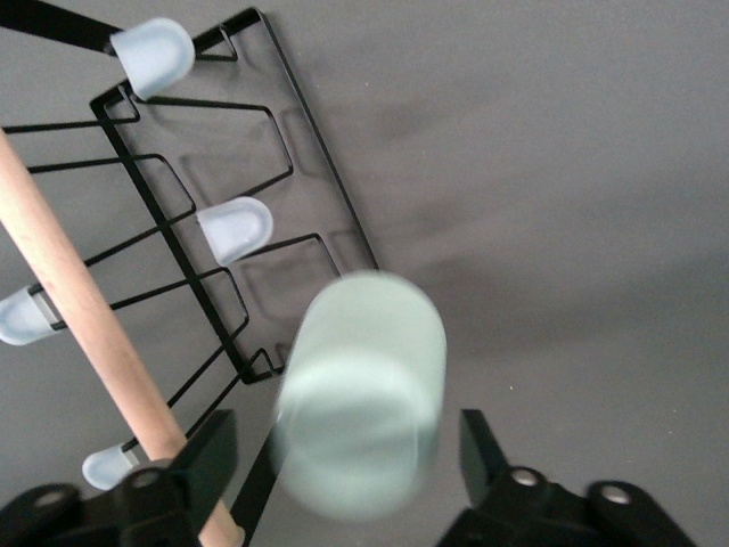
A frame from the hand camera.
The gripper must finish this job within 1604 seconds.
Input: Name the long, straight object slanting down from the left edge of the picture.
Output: A wooden rod
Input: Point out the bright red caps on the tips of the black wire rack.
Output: The caps on the black wire rack are whitish, not red.
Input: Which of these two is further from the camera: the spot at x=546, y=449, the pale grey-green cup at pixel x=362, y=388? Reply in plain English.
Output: The more distant is the spot at x=546, y=449.
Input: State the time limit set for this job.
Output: The time limit for this job is 1604 seconds.
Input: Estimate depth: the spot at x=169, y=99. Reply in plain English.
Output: About 271 mm from the camera.
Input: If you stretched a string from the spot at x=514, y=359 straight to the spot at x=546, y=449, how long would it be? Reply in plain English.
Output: Straight line: 85 mm.
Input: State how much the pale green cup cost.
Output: Can't tell from the photo
